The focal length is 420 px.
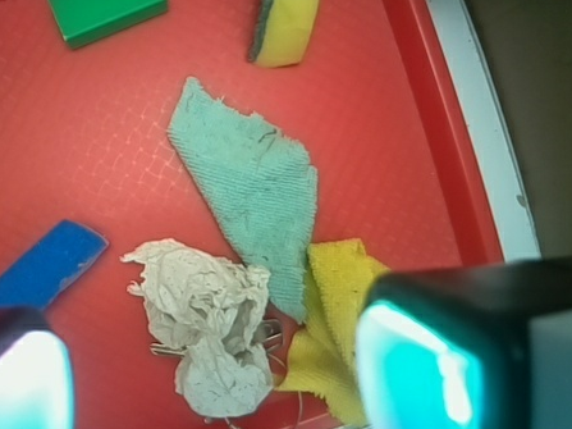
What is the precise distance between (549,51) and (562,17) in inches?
0.79

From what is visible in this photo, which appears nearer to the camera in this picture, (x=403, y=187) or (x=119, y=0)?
(x=119, y=0)

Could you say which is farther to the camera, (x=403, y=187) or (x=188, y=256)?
(x=403, y=187)

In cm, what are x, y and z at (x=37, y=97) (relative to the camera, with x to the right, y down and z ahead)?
(-13.3, -6.3, 20.7)

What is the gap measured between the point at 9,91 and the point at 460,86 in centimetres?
26.6

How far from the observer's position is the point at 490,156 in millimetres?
278

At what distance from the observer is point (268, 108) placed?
0.24 metres

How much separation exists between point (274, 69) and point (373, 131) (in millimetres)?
68

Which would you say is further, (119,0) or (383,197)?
(383,197)

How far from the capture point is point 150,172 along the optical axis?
22.3 cm

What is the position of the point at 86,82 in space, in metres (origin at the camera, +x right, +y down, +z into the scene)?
(-0.108, -0.072, 0.213)

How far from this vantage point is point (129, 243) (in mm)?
222

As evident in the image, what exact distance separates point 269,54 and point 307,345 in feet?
0.51

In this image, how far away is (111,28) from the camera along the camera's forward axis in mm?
210

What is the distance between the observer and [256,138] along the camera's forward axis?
228 mm

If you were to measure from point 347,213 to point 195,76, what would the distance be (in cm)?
11.7

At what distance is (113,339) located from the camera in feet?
0.73

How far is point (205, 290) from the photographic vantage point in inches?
7.66

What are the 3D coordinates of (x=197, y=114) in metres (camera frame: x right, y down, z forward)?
(-0.047, -0.054, 0.224)

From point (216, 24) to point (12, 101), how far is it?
0.398 ft

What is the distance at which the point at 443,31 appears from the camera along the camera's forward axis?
26.8 centimetres
